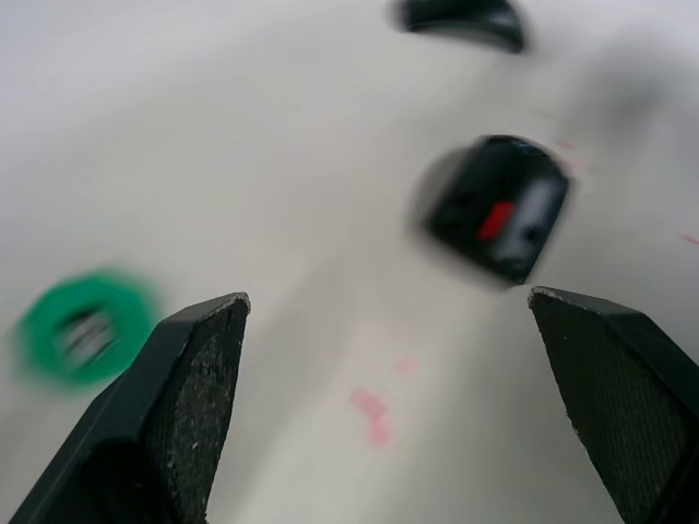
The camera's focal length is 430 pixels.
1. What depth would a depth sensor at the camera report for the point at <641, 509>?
6.5 centimeters
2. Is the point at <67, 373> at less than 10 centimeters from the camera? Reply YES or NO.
NO
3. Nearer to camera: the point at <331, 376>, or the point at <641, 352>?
the point at <641, 352>
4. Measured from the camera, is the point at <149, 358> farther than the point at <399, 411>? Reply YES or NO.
NO
